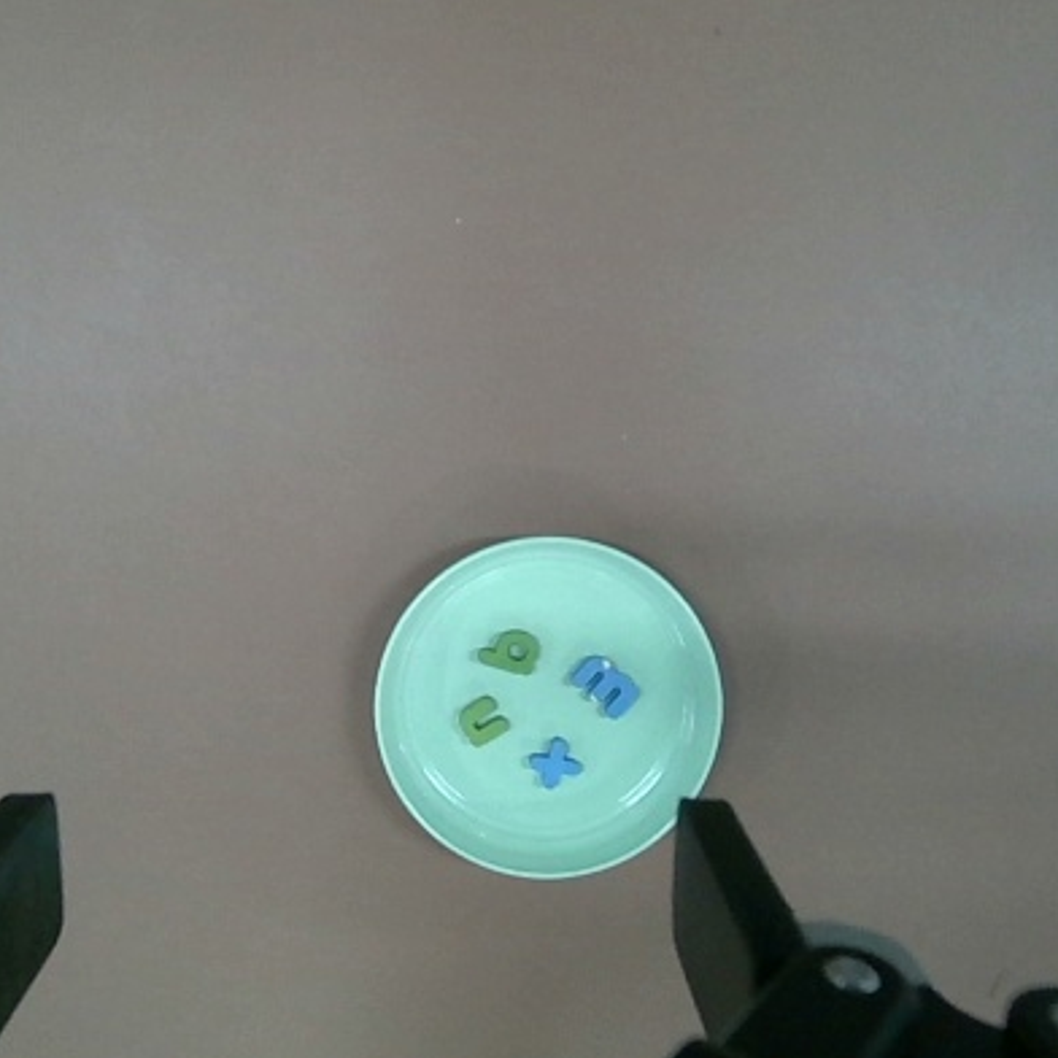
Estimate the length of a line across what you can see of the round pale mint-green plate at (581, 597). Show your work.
True size ≈ 20.0 cm
Edges: (427, 829), (669, 586)
Size in pixels = √((669 − 427)² + (829 − 586)²) = 343 px
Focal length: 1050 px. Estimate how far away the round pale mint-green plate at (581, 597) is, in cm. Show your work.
Depth = focal length × true size ÷ size in pixels = 1050 × 20.0 ÷ 343 = 61.2 cm
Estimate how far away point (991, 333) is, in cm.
62.6
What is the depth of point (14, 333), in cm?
61.8
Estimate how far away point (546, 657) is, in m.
0.62
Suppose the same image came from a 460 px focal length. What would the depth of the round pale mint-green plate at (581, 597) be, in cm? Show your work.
Depth = focal length × true size ÷ size in pixels = 460 × 20.0 ÷ 343 = 26.8 cm
